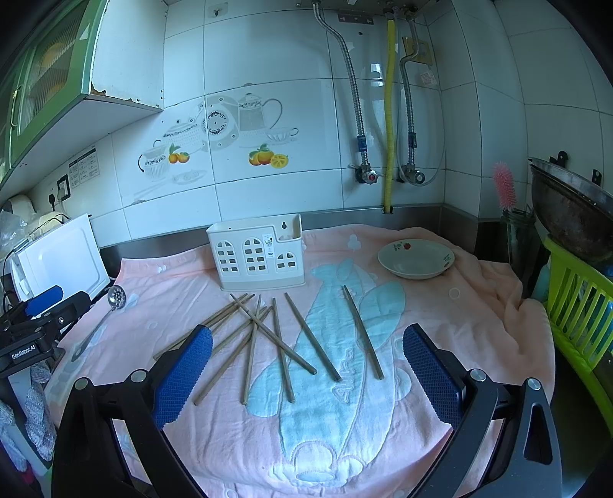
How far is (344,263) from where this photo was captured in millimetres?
585

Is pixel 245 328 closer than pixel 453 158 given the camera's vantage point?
Yes

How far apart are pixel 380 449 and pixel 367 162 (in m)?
0.57

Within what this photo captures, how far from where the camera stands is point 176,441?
19.0 centimetres

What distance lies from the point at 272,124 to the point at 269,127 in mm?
12

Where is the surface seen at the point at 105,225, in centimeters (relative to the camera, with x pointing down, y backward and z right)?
(-11.8, -56.7, -66.7)

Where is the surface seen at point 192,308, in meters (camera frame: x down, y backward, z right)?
(0.102, -0.449, -0.238)

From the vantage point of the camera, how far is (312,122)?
51.6 cm

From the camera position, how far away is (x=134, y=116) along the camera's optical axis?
0.40 m

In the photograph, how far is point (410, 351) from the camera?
97 millimetres

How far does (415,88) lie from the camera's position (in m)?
0.47

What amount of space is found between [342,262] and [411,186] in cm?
30.1

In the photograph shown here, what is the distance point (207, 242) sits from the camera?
601 millimetres

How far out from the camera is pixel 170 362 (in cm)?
7.4

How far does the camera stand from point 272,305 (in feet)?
1.47

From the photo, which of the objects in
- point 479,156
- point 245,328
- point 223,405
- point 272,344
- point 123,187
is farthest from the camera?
point 123,187

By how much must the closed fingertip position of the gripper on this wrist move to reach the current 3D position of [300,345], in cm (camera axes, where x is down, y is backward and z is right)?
(9.5, -21.8, -0.9)

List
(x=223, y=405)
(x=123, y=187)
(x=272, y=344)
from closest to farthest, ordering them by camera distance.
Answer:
(x=223, y=405) → (x=272, y=344) → (x=123, y=187)

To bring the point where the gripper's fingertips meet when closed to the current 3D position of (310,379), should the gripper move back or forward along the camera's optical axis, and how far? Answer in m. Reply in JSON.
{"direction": "forward", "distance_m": 0.157}

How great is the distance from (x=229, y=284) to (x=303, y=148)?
1.232 feet

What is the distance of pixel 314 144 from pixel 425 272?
0.41 meters

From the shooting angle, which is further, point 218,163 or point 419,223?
point 419,223

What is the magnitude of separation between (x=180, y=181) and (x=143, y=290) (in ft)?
1.02

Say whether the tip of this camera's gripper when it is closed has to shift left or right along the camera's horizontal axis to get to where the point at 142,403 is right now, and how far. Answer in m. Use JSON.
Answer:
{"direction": "left", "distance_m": 0.052}

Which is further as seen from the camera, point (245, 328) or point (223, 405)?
point (245, 328)

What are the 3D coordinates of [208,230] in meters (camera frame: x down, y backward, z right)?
(-0.061, -0.452, -0.199)

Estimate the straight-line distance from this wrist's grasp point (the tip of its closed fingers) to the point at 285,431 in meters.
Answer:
0.18
